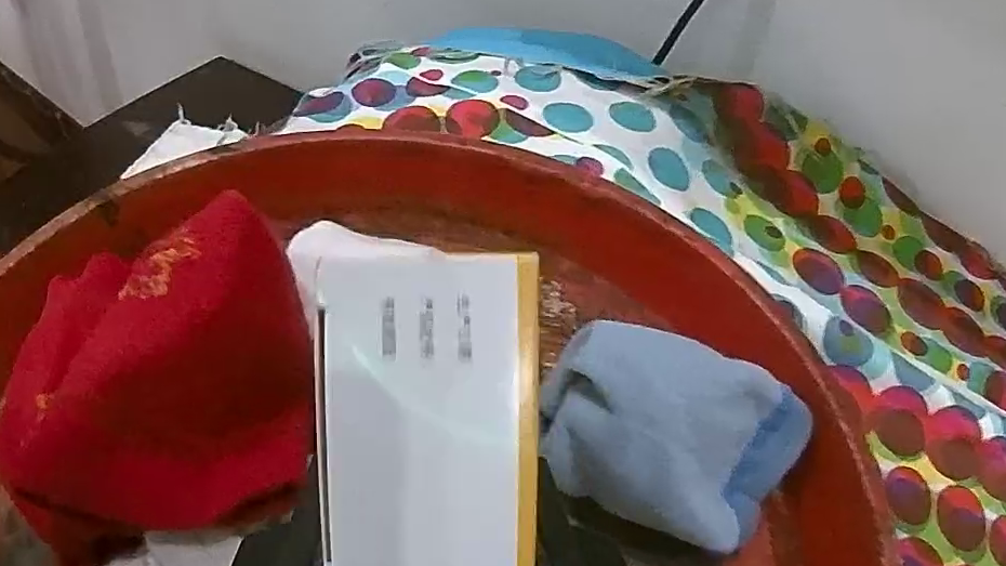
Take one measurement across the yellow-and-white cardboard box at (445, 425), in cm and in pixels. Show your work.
Physical size ≈ 2.9 cm
Opposite edges: (316, 425), (538, 425)
Size in pixels = 538 − 316 = 222 px
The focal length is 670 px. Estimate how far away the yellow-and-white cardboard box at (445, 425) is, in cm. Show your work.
Depth = focal length × physical size / size in pixels = 670 × 2.9 / 222 = 8.8 cm
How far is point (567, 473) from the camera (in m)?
0.184
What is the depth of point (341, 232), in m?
0.228
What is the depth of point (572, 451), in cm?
18.0
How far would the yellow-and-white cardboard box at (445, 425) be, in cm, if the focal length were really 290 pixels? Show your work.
Depth = focal length × physical size / size in pixels = 290 × 2.9 / 222 = 3.8 cm
